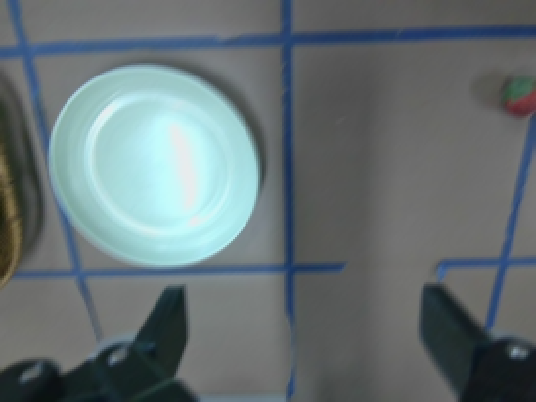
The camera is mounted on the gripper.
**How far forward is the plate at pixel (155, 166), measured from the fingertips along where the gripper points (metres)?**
0.233

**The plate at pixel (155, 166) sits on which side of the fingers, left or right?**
left

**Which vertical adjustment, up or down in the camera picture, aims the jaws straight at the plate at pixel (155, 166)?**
up

